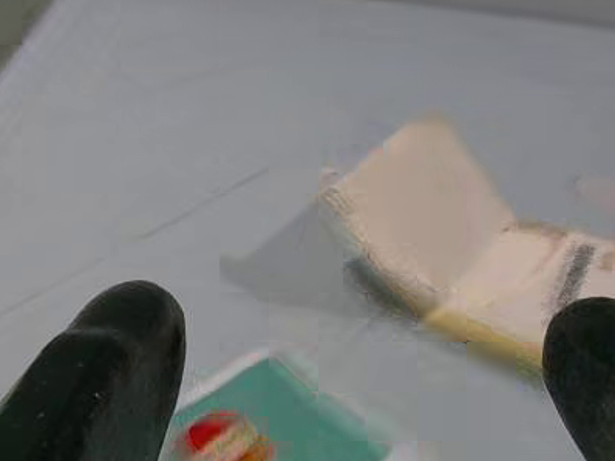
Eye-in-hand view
The nearer to the camera, of the spot at pixel (22,118) and the spot at pixel (220,249), is the spot at pixel (220,249).
Subtracting the depth of the spot at pixel (274,245) from that of the spot at pixel (278,113) gives 12.8 centimetres.
From the lens, the spot at pixel (377,234) is about 26.9 centimetres away.
